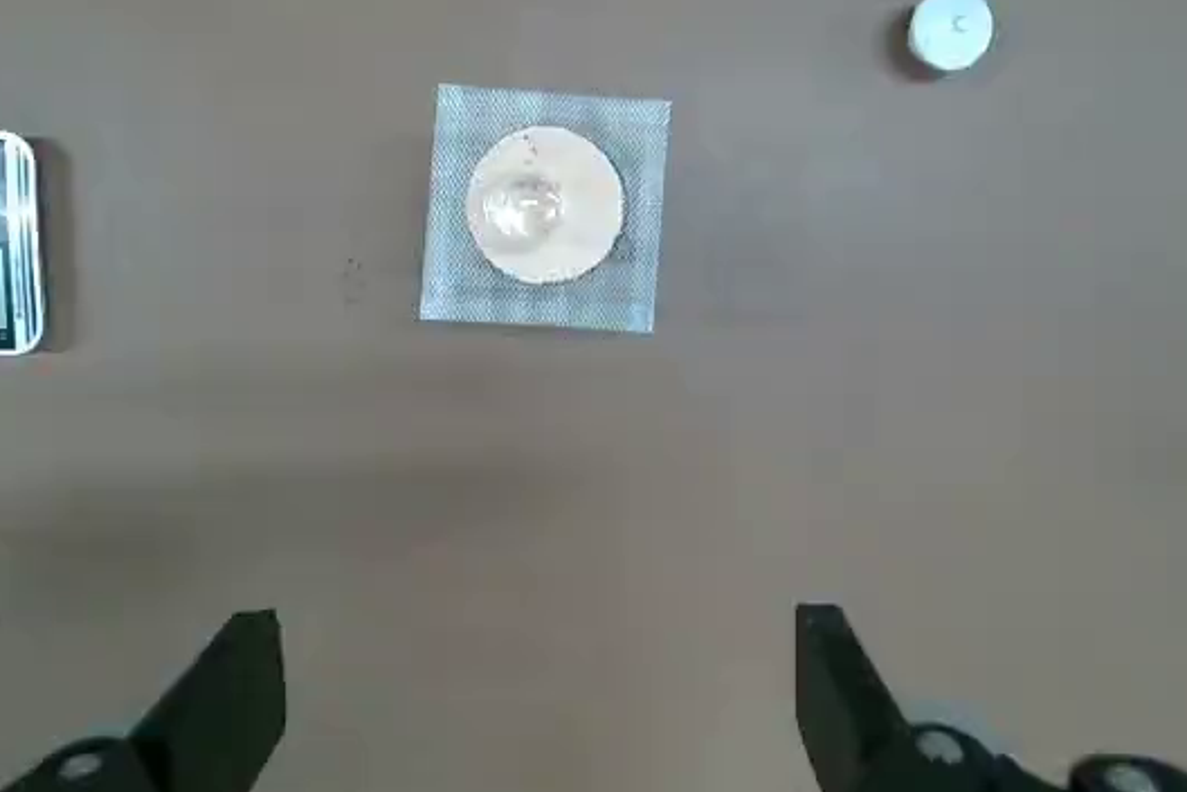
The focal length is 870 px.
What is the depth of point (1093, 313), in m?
0.596
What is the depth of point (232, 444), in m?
0.604
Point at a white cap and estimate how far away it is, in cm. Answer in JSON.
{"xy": [954, 23], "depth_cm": 54.5}
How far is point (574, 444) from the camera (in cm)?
60.4
